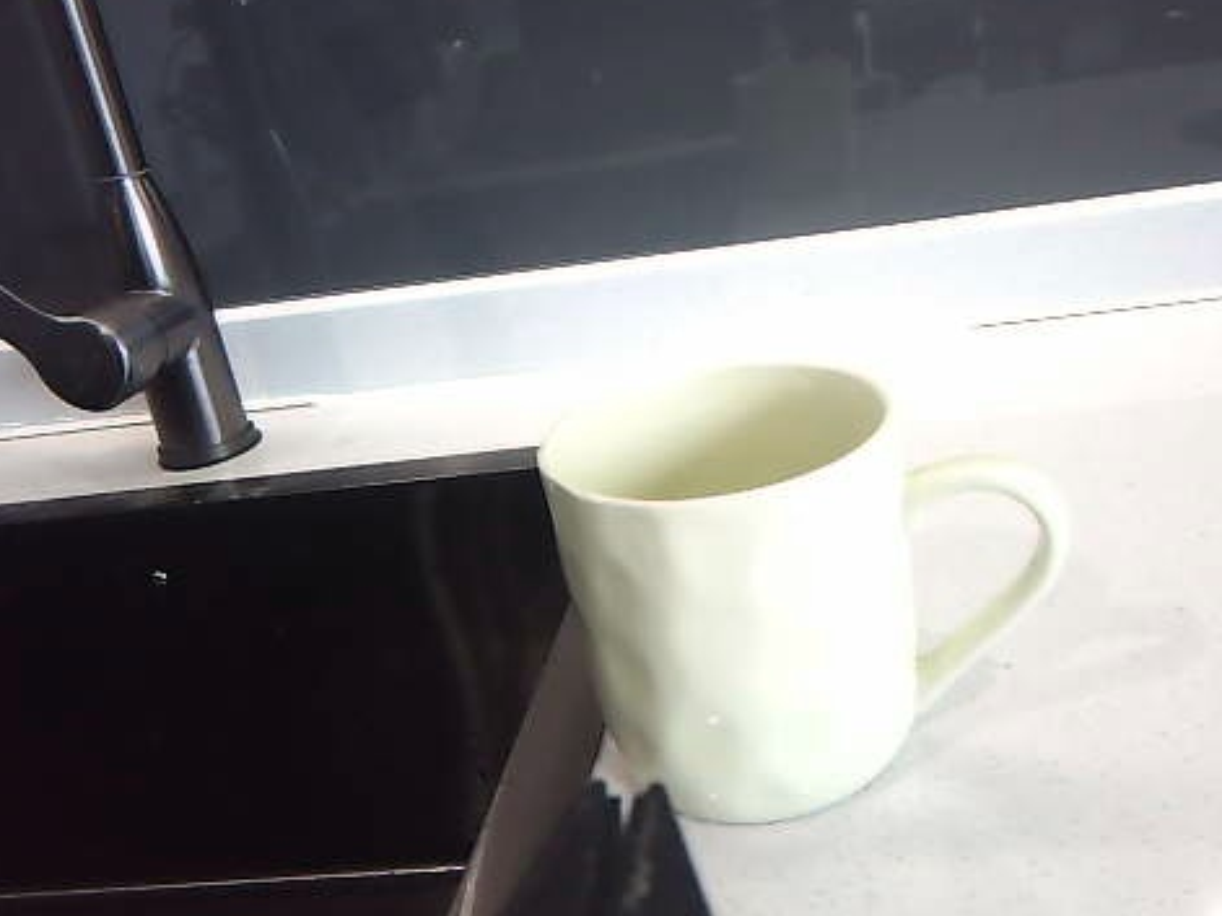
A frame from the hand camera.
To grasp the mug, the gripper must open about 11.9 cm.
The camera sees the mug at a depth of 26.5 cm.
